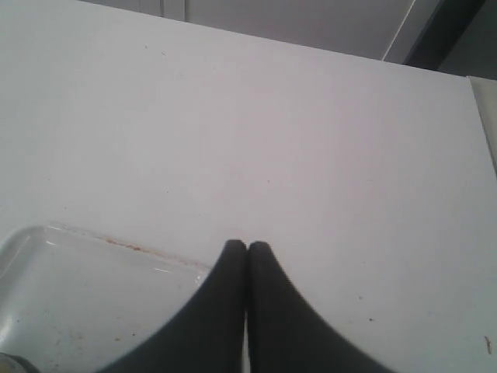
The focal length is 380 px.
Input: Tell the distance of the fingers tips to the tray near (71,288). (Unit: metres)
Output: ~0.256 m
